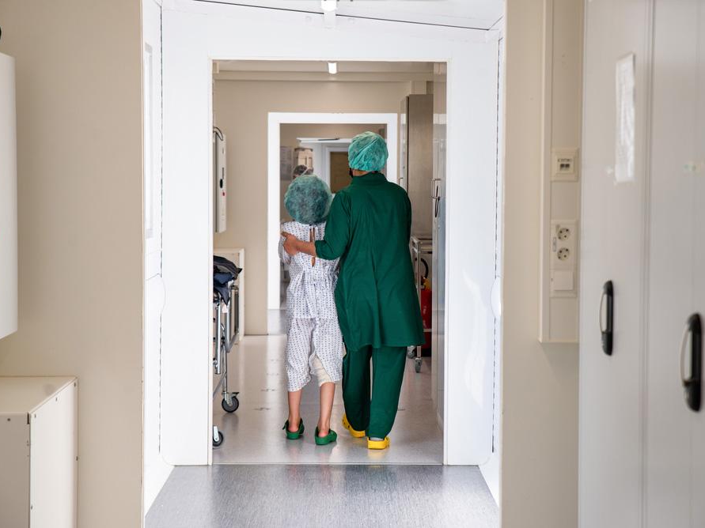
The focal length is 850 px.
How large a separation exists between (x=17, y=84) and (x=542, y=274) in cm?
187

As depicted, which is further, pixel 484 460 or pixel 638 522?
pixel 484 460

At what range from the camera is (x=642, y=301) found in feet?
6.99

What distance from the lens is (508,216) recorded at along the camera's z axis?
2.84m

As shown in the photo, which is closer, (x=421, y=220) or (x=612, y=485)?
(x=612, y=485)

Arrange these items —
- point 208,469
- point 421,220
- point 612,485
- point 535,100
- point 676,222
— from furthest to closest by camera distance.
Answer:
point 421,220, point 208,469, point 535,100, point 612,485, point 676,222

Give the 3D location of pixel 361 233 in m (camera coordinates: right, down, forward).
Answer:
(0.05, -0.17, 4.70)

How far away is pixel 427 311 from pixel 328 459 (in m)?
2.84

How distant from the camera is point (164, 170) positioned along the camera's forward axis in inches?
163

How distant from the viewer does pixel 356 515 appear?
3732 mm

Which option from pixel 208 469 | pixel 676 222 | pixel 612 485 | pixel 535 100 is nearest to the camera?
pixel 676 222

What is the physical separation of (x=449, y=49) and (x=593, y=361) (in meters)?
2.16

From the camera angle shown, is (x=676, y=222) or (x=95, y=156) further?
(x=95, y=156)

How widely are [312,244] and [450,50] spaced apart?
134 centimetres

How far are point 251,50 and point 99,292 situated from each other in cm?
177

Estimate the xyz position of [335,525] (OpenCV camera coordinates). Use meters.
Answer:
(-0.07, 1.11, 3.62)

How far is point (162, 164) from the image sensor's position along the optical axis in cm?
414

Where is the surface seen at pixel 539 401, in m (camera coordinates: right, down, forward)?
(0.63, 0.47, 2.88)

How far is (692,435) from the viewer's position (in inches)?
70.7

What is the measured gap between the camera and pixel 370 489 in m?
4.09

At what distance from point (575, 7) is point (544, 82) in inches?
10.3

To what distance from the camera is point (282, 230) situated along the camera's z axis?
4.92 meters

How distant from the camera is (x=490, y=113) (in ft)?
13.8
